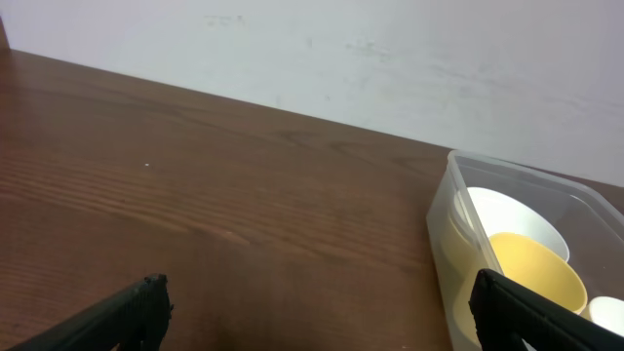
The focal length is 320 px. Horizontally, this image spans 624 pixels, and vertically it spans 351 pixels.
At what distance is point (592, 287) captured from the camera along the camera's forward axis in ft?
1.08

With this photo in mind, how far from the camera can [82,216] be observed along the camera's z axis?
0.30 metres

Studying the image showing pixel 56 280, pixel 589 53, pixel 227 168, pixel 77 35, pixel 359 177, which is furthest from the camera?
pixel 77 35

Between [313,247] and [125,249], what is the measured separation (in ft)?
0.58

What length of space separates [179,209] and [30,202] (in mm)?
135

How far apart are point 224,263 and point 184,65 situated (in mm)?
414

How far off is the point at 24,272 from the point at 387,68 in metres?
0.53

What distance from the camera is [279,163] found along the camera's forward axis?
45.2 centimetres

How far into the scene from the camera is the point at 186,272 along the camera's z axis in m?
0.28

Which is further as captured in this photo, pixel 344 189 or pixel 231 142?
pixel 231 142

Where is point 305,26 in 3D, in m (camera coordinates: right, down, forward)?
(-0.014, -0.242, 0.510)

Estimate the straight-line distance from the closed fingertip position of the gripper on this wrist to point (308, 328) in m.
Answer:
0.19

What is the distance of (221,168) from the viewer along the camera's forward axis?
413 mm

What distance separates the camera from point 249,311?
0.854 ft

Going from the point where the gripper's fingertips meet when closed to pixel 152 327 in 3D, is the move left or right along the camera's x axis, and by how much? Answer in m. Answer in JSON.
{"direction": "left", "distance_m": 0.043}

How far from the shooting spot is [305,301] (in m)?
0.28

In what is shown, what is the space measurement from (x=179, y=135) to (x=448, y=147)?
482 millimetres

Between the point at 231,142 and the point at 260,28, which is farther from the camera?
the point at 260,28

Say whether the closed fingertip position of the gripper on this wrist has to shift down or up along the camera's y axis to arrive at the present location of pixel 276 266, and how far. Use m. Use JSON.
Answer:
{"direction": "down", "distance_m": 0.053}

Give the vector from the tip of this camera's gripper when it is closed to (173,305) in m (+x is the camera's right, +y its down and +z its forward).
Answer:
(-0.111, 0.069, 0.153)

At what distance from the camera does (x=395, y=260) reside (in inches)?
13.60

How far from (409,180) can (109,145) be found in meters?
0.42

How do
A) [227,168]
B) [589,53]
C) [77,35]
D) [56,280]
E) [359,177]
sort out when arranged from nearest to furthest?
[56,280]
[227,168]
[359,177]
[589,53]
[77,35]

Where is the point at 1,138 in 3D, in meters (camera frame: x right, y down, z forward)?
(-0.364, -0.044, 0.365)

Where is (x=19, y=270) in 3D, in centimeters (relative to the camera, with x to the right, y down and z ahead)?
(-23.0, 7.4, 24.5)

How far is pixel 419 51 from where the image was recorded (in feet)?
1.70
